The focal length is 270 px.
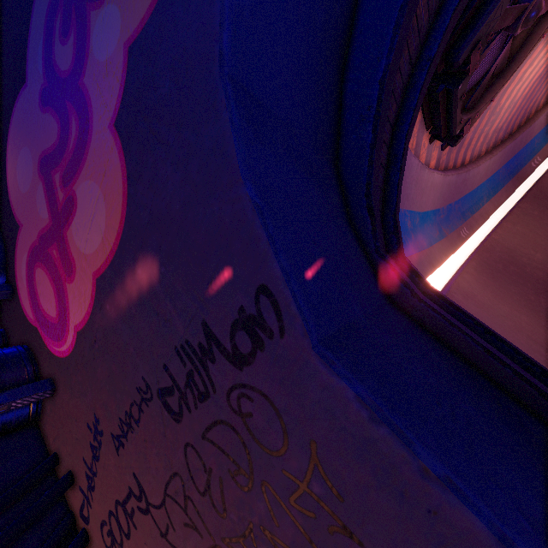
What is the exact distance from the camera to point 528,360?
15.4 feet

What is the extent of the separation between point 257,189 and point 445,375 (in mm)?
2411

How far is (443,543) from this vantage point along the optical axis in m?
1.38

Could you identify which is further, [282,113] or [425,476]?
[282,113]

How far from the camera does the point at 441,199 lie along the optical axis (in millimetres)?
13633

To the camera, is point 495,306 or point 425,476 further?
point 495,306

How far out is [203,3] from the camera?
2156mm

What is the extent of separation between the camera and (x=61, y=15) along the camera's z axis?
351cm

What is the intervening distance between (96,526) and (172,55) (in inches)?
210

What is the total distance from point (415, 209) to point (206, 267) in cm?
1031

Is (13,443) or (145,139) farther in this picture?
(13,443)

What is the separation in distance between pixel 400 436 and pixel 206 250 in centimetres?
179

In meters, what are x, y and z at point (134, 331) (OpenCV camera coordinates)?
(-1.43, 0.60, 2.82)

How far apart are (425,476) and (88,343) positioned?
365cm

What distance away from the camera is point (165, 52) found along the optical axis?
242 centimetres

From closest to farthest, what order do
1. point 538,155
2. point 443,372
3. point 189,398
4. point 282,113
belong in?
point 189,398
point 443,372
point 282,113
point 538,155

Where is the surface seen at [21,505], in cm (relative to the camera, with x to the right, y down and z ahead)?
(-335, 307, 364)

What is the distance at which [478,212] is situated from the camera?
62.1 feet

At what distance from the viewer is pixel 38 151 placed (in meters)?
4.04

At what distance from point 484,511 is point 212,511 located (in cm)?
198

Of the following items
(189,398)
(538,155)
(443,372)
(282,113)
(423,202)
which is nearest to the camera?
(189,398)

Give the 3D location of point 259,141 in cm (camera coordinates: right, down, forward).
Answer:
(-13, -112, 232)

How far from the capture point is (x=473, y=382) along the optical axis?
2869mm
